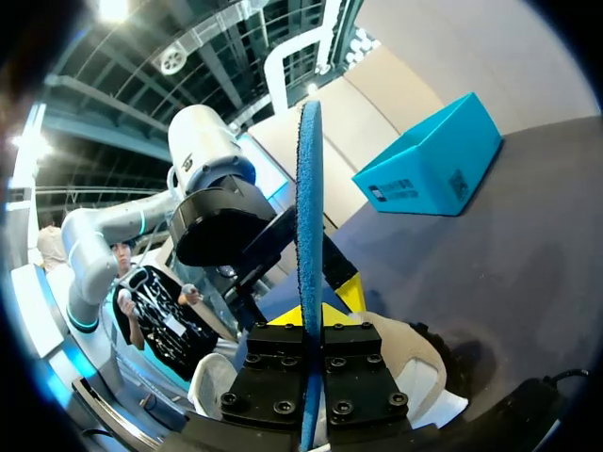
sensor-to-point [183, 96] distance (cm)	293.4
point [346, 117] distance to camera (cm)	202.7
depth of point [413, 314] (cm)	21.2
point [316, 234] camera range (cm)	7.1
point [427, 83] or point [360, 193] farther away	point [360, 193]
point [359, 234] distance from lens (cm)	60.7
point [316, 234] ↔ point [359, 234] distance (cm)	55.4
distance between point [427, 83] and point [183, 96] (cm)	466.1
